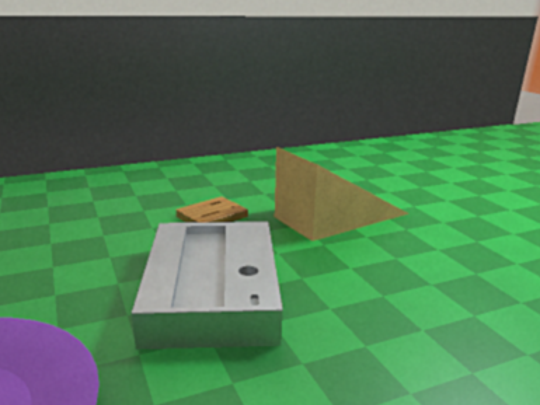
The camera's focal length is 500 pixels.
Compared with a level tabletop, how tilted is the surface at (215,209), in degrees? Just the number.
1

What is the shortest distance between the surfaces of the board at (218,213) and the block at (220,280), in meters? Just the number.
0.049

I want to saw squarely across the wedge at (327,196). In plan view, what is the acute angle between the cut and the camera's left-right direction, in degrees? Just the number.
57

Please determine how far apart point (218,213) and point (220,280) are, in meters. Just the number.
0.180

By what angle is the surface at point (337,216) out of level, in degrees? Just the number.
90

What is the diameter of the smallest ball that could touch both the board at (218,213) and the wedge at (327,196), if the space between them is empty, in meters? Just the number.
0.032

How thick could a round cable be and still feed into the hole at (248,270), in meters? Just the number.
0.018

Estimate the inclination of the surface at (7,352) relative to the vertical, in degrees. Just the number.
70

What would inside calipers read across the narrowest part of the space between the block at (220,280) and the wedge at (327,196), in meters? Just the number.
0.055

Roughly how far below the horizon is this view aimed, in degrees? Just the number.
22

